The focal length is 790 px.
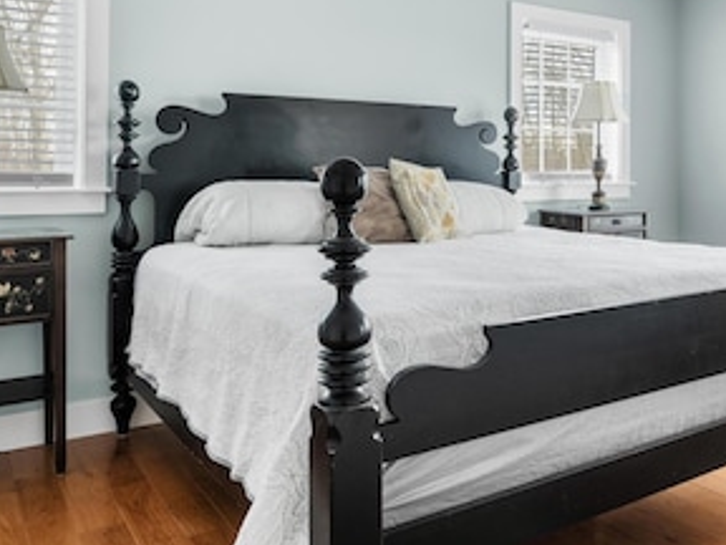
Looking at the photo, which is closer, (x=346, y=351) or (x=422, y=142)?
(x=346, y=351)

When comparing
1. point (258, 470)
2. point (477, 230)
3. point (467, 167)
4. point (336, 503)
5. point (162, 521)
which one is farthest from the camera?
point (467, 167)

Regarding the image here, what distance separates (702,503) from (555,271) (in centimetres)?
100

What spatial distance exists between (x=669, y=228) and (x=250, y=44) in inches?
124

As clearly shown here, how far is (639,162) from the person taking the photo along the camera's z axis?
5.10 meters

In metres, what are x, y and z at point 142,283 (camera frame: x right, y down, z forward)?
(-0.84, 0.03, 3.43)

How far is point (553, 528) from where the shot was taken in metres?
1.86

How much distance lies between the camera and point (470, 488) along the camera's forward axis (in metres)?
1.82

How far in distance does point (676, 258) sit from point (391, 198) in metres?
1.39

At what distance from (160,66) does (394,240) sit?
1.31 m

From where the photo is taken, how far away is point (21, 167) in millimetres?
3550

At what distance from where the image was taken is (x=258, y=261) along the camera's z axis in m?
2.86

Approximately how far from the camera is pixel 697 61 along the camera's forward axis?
5.05 m

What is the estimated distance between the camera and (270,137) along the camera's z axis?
12.6ft

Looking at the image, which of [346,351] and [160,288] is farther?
[160,288]

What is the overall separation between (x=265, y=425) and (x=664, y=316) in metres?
1.02

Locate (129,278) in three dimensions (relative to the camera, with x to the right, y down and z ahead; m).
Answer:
(-0.94, 0.01, 3.64)

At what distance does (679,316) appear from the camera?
6.64 feet

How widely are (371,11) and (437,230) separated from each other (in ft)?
4.53

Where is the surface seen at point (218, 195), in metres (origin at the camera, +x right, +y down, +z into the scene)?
(-0.57, -0.33, 3.44)

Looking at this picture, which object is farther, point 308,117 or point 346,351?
point 308,117

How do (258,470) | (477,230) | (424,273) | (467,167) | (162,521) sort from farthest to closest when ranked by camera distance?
(467,167)
(477,230)
(162,521)
(424,273)
(258,470)

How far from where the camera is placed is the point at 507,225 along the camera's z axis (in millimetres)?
3763
